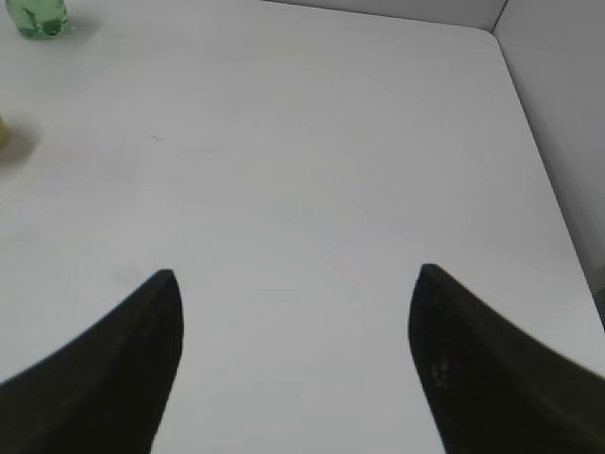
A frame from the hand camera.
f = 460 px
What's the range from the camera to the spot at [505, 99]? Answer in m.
0.551m
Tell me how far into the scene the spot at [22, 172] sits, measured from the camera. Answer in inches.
16.0in
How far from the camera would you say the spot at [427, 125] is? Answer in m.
0.507m
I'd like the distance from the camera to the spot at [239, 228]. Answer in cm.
39.5cm
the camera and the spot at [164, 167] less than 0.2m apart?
no
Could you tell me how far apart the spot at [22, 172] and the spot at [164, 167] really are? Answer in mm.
118mm
